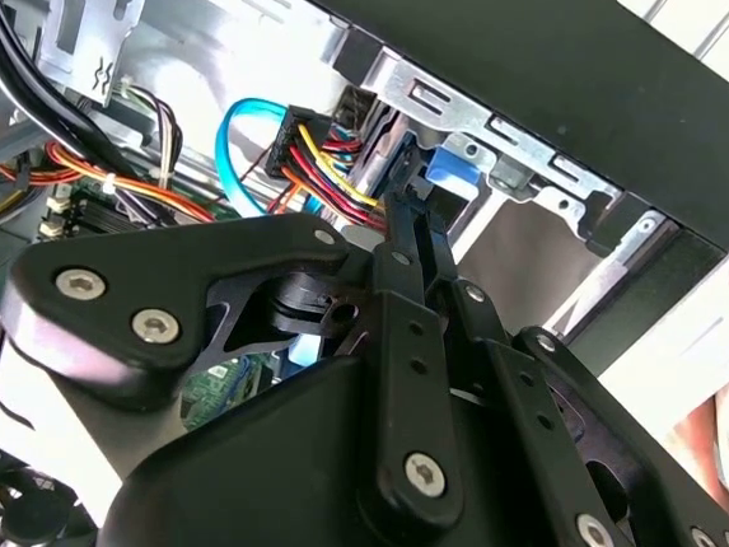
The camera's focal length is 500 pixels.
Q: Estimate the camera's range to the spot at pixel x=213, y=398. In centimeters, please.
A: 41.2 cm
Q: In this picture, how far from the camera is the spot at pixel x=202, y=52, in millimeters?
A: 287 mm
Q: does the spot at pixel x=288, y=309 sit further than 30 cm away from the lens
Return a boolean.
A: false
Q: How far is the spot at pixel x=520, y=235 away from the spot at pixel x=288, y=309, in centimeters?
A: 18.3 cm
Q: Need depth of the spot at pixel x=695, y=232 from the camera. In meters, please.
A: 0.146 m
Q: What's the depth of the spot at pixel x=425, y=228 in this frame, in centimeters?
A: 14.9 cm
